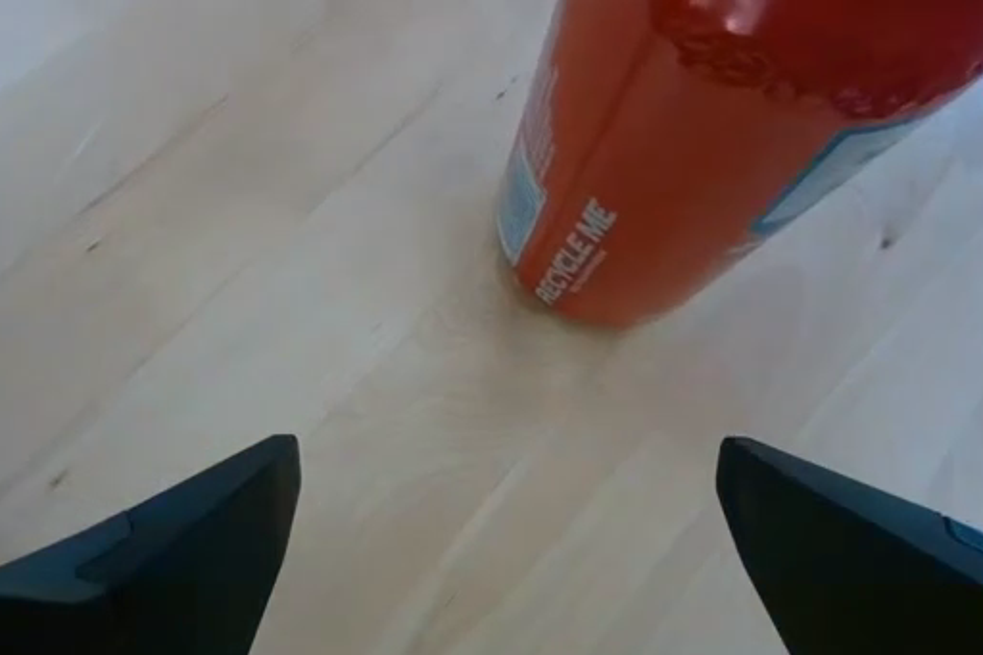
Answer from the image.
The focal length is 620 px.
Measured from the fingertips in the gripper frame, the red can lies 3 centimeters right, 6 centimeters up and 0 centimeters forward.
